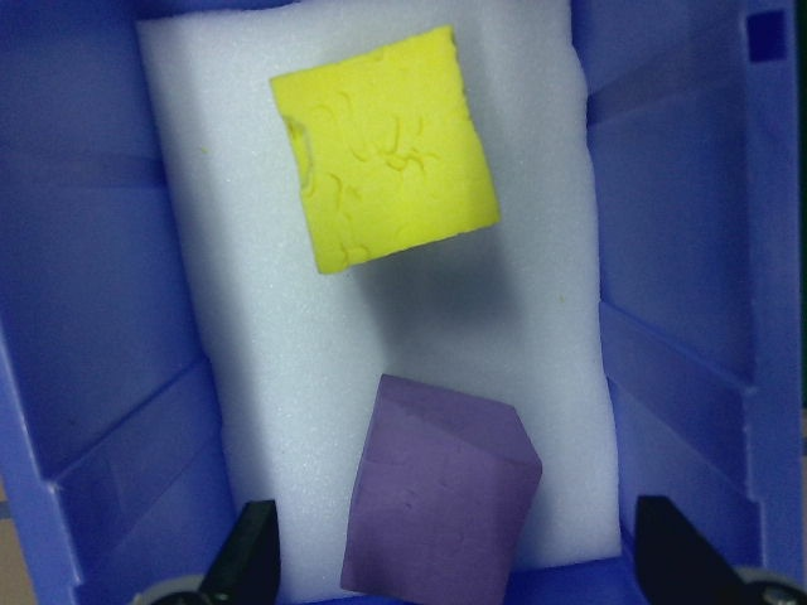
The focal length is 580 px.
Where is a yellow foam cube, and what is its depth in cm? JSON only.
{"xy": [386, 150], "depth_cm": 17.3}
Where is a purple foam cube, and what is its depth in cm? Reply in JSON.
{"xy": [435, 501], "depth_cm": 19.8}
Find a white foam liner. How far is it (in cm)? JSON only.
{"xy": [252, 315], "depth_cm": 24.4}
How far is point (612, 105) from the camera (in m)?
0.207
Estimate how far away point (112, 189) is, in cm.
19.9
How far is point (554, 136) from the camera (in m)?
0.230
